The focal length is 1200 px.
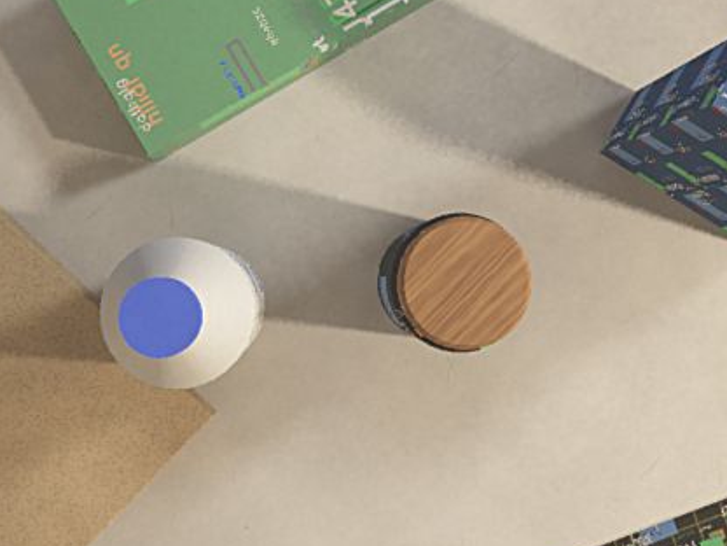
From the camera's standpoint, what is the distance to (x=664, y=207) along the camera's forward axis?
2.118ft

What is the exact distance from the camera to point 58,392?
0.60 meters

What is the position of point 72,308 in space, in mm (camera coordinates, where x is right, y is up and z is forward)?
(-146, -18, 604)

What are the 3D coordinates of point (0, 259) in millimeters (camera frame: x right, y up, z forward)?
(-182, 7, 603)

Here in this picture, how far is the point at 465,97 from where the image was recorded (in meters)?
0.64

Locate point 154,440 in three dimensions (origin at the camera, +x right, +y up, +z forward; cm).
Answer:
(-10.5, -8.4, 60.6)

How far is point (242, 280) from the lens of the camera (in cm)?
50.1

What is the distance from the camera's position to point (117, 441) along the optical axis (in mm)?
605

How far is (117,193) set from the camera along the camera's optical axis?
63.3 cm

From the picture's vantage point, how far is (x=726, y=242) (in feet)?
2.12

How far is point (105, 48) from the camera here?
0.59 m

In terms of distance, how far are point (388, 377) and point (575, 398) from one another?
101mm

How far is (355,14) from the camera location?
59.8 centimetres
